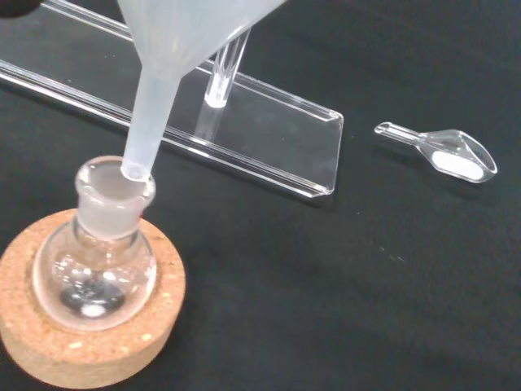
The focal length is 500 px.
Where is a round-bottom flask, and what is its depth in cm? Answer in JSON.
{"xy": [96, 269], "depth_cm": 19.5}
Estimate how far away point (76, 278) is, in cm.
19.6
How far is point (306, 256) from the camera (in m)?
0.30
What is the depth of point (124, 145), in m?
0.31
